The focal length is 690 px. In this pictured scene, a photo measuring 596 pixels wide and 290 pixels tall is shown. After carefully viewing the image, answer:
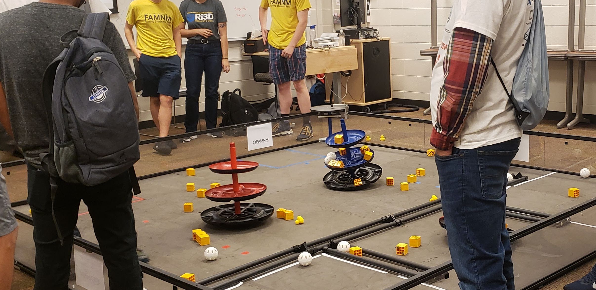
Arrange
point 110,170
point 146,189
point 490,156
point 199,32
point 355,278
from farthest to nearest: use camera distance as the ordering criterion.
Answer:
1. point 199,32
2. point 146,189
3. point 355,278
4. point 110,170
5. point 490,156

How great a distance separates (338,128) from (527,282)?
257cm

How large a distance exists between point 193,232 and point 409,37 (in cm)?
493

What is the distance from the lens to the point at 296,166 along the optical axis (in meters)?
4.94

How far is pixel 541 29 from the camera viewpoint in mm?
1737

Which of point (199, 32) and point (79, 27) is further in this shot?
point (199, 32)

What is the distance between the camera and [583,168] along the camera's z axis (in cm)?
396

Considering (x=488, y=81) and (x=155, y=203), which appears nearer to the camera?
(x=488, y=81)

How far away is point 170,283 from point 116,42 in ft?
2.84

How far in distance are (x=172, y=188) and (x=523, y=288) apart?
2.54 meters

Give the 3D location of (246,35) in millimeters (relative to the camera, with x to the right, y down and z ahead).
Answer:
(-566, -1221, 7866)

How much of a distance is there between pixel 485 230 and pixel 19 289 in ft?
7.41

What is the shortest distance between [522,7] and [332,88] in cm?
635

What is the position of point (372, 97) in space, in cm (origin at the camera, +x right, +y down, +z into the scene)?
(85, -54, 781)

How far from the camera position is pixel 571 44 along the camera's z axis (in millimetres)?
6122

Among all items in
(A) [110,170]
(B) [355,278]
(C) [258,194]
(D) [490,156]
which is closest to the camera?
(D) [490,156]

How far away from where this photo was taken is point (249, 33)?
25.7 ft

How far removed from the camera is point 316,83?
25.1 feet

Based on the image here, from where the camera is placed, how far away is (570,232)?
297cm

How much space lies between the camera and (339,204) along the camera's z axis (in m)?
3.98

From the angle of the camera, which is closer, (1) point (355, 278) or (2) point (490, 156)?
(2) point (490, 156)

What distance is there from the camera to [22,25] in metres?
2.03

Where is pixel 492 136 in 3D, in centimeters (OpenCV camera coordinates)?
(48, -2, 167)
